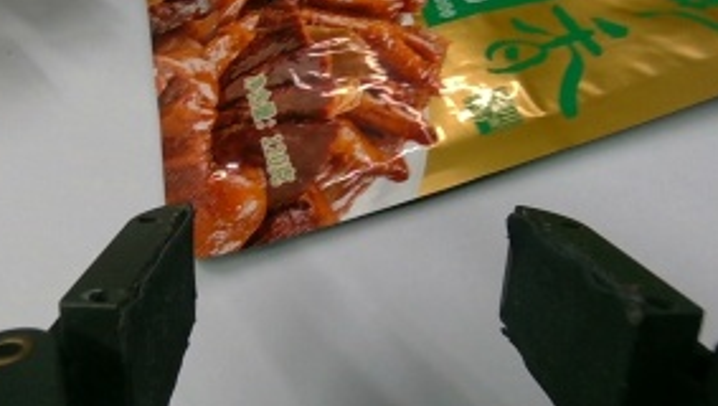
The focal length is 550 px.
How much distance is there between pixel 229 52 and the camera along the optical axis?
0.633 ft

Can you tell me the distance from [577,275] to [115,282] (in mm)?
62

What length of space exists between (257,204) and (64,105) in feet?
0.353

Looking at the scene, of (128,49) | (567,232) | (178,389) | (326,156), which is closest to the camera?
(567,232)

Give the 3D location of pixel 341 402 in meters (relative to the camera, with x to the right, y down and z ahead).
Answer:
(-0.005, 0.047, 0.131)

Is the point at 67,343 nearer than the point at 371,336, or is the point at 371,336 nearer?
the point at 67,343

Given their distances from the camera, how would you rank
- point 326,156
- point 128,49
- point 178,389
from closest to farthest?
1. point 178,389
2. point 326,156
3. point 128,49

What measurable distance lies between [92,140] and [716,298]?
193 mm

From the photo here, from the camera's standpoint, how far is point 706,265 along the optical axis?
138 millimetres

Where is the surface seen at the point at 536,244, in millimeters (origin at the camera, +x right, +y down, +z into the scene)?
(27, 7, 90)

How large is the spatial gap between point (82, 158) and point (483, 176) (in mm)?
138

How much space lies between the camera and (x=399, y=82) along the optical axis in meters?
0.174

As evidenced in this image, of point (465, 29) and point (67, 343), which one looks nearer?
point (67, 343)

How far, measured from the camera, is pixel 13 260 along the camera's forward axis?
16.8 centimetres

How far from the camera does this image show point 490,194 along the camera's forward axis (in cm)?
15.7

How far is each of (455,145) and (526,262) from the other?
0.074 m

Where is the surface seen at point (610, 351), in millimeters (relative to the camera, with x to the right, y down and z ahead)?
(31, 19, 73)

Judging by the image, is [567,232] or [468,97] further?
[468,97]

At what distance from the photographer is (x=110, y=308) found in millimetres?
62

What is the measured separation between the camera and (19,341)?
0.206 feet

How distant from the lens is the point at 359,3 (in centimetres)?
19.4

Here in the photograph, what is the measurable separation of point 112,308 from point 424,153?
0.114 meters

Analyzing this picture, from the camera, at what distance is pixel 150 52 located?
21.6cm
